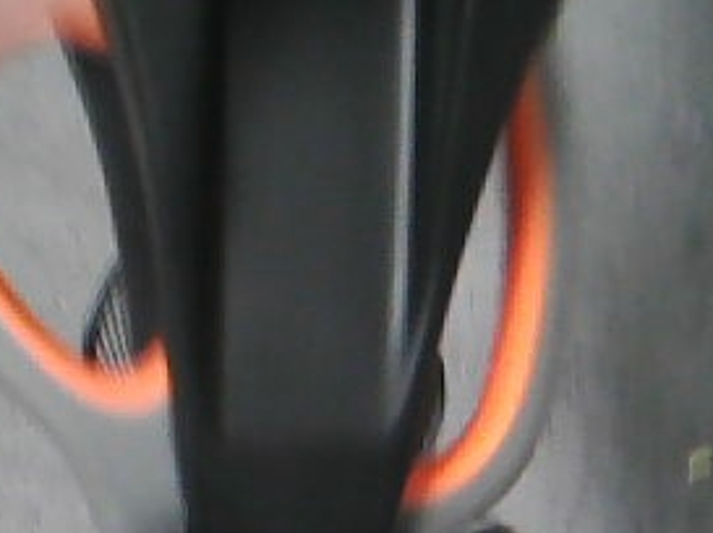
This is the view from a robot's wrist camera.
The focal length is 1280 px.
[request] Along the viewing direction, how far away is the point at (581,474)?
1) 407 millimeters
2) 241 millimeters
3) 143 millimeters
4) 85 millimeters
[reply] 1
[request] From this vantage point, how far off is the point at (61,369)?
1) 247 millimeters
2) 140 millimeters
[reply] 2
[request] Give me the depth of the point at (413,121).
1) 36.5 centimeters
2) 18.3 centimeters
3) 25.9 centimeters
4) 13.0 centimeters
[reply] 4
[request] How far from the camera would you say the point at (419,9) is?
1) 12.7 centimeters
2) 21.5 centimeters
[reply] 1
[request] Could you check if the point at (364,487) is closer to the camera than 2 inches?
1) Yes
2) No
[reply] 2
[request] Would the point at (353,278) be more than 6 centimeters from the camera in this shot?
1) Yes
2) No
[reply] 1
